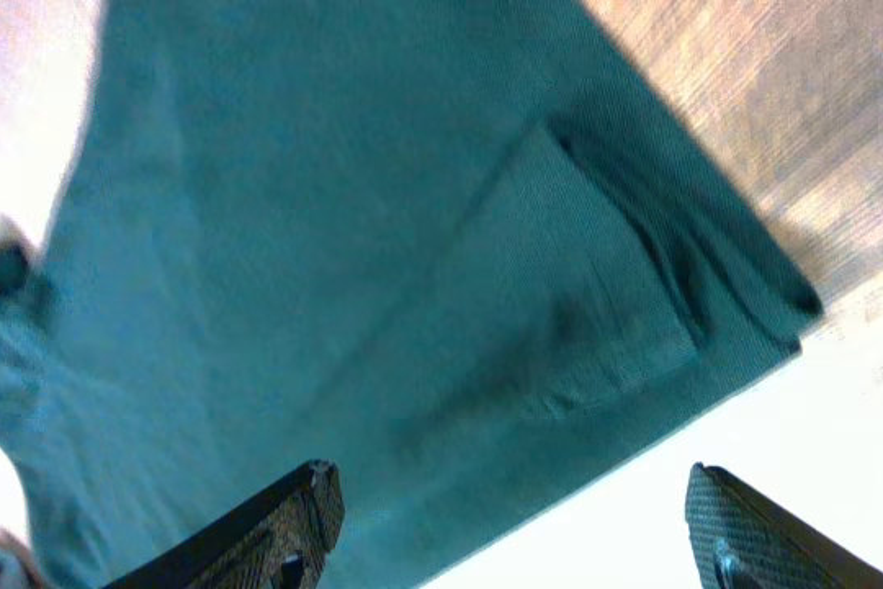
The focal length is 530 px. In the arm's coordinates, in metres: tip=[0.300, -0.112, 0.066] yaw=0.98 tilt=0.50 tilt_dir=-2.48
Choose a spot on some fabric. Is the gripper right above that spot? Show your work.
Fabric: at (414, 269)
Where the gripper would land: (633, 345)
Gap right in the image ≈ -0.083 m
Gap up in the image ≈ 0.014 m
Image right, in the arm's axes = (cos(yaw), sin(yaw)) = (cos(0.98), sin(0.98)) = (0.557, 0.830)
Image up, in the arm's axes = (-sin(yaw), cos(yaw)) = (-0.830, 0.557)
Move = gap right × image right + gap up × image up = -0.083 × (0.557, 0.830) + 0.014 × (-0.830, 0.557) = (-0.058, -0.061) m
Target = tip + move = (0.300, -0.112) + (-0.058, -0.061) = (0.242, -0.173) m
Distance to move = √((-0.058)² + (-0.061)²) = 0.084 m
Lined up (within 0.02 m)? 0.084 ≥ 0.02, so no
